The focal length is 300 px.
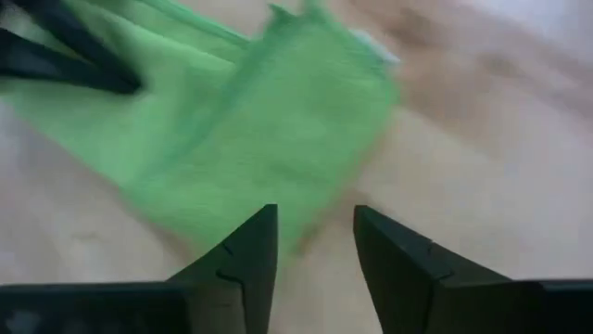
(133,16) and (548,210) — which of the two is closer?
(548,210)

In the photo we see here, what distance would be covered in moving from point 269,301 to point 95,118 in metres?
0.166

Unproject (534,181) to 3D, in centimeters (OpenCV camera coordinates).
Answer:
(10.1, 0.6, 12.7)

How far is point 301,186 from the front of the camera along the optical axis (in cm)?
15.0

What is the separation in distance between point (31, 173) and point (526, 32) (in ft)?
0.948

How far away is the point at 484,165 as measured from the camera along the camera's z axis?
132 mm

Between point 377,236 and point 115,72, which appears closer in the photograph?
point 377,236

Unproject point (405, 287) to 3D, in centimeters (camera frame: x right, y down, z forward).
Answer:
(2.5, 2.7, 6.8)

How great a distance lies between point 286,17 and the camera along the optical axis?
0.165 meters

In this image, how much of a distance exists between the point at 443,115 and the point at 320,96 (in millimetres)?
59

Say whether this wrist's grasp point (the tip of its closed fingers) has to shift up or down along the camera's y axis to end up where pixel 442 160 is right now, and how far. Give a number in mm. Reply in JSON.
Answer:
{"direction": "up", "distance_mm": 22}

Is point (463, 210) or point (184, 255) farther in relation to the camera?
point (184, 255)

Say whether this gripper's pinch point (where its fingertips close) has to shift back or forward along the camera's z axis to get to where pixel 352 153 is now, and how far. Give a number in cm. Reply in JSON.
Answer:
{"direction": "forward", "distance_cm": 3.7}

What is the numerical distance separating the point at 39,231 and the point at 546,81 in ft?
0.932

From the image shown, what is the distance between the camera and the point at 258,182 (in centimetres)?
15.5

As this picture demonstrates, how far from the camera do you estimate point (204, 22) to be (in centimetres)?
17.7

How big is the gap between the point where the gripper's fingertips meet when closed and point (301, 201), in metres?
0.041

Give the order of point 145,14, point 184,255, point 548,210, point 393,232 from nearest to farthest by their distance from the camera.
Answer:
point 393,232 → point 548,210 → point 184,255 → point 145,14

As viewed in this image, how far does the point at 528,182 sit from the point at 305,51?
0.393 ft

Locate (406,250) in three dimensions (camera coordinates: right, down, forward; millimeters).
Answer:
(25, 19, 69)

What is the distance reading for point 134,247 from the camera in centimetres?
16.6

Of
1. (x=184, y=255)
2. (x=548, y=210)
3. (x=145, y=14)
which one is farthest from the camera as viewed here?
(x=145, y=14)

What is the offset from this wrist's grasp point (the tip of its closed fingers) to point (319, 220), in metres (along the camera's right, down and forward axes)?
(0.001, 0.007, 0.037)

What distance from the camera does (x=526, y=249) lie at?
0.406 feet

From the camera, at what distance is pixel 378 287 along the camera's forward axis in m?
0.083

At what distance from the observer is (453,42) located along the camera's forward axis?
14.3 centimetres

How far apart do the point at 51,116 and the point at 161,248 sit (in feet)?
0.389
